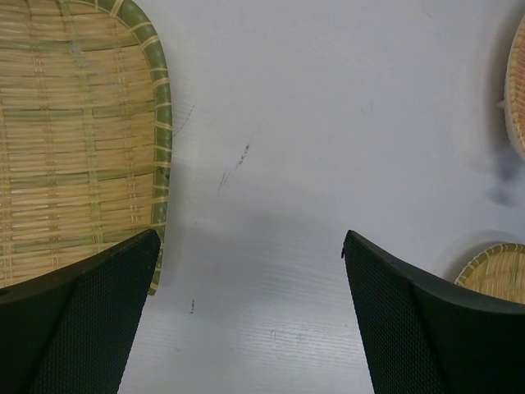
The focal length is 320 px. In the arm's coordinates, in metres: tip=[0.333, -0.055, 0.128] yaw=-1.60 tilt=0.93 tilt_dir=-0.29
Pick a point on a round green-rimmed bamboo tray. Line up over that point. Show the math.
Round green-rimmed bamboo tray: at (495, 274)
Where the gripper would land: (209, 220)
Offset right in the picture ≈ 0.302 m
Offset up in the picture ≈ -0.061 m
Picture right, in the arm's axes = (cos(yaw), sin(yaw)) = (cos(-1.60), sin(-1.60)) = (-0.029, -1.000)
Picture up, in the arm's axes = (-sin(yaw), cos(yaw)) = (1.000, -0.029)
Move = offset right * picture right + offset up * picture up = 0.302 * (-0.029, -1.000) + (-0.061) * (1.000, -0.029) = (-0.070, -0.300) m
Target = tip + move = (0.333, -0.055) + (-0.070, -0.300) = (0.263, -0.355) m
Length of the move = sqrt((-0.070)^2 + (-0.300)^2) = 0.308 m
Lined up already (within 0.02 m)? 0.308 >= 0.02, so no
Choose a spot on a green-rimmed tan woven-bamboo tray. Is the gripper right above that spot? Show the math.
Green-rimmed tan woven-bamboo tray: at (86, 98)
Where the gripper would land: (209, 220)
Offset right in the picture ≈ -0.088 m
Offset up in the picture ≈ 0.086 m
Picture right, in the arm's axes = (cos(yaw), sin(yaw)) = (cos(-1.60), sin(-1.60)) = (-0.029, -1.000)
Picture up, in the arm's axes = (-sin(yaw), cos(yaw)) = (1.000, -0.029)
Move = offset right * picture right + offset up * picture up = -0.088 * (-0.029, -1.000) + 0.086 * (1.000, -0.029) = (0.089, 0.086) m
Target = tip + move = (0.333, -0.055) + (0.089, 0.086) = (0.422, 0.031) m
Length of the move = sqrt(0.089^2 + 0.086^2) = 0.124 m
Lined up (within 0.02 m)? 0.124 >= 0.02, so no
